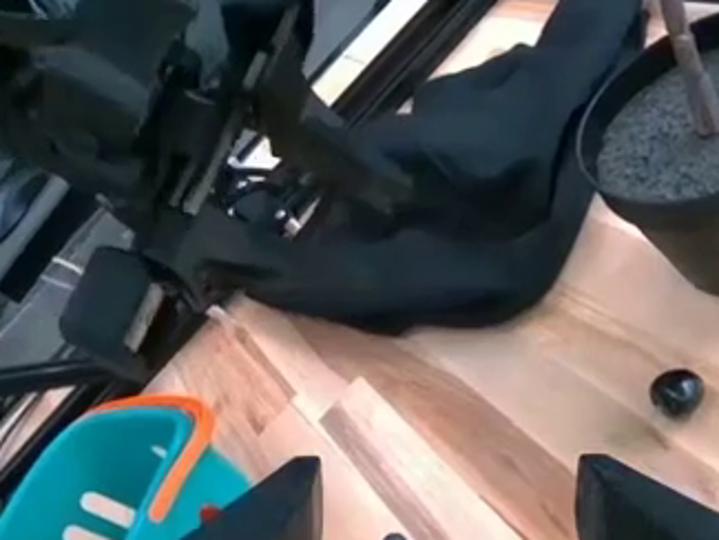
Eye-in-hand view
the small dark round fruit at (678, 386) offset from gripper (L/R) ... right 5.1 inches
range to the black cloth at (452, 262) from gripper tips ... 15.1 inches
